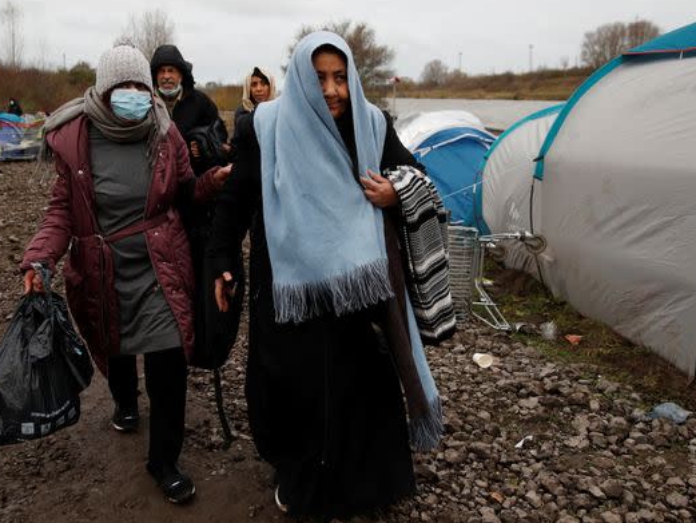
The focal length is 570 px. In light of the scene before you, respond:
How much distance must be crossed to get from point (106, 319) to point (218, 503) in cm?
103

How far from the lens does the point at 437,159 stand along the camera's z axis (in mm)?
7748

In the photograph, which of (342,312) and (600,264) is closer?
(342,312)

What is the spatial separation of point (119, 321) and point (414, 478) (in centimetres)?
157

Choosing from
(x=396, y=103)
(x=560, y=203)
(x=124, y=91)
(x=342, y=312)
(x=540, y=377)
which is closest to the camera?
(x=342, y=312)

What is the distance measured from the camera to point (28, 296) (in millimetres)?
2425

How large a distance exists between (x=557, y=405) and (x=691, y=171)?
1814 mm

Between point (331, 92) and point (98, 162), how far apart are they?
1.20 meters

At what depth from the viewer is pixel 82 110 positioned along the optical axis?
260 cm

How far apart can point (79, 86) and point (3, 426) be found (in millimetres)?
34855

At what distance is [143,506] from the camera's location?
107 inches

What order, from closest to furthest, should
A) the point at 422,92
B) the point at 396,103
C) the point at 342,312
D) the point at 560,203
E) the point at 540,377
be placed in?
the point at 342,312
the point at 540,377
the point at 560,203
the point at 396,103
the point at 422,92

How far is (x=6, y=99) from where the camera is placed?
28.3 m

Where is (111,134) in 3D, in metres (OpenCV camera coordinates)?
(-1.10, -0.59, 2.57)

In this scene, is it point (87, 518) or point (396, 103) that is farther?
point (396, 103)

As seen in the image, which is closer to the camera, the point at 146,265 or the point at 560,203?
the point at 146,265

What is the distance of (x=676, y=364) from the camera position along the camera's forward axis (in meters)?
4.07

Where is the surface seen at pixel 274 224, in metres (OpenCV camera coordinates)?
(-0.29, -0.15, 2.20)

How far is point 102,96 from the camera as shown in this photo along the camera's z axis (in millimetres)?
2589

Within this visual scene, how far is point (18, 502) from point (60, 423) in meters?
0.67

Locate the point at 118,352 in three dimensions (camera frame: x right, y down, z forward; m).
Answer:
(-1.07, 0.42, 2.62)

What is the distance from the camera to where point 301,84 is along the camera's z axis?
2141 millimetres

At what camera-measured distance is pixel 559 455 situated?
10.6 feet
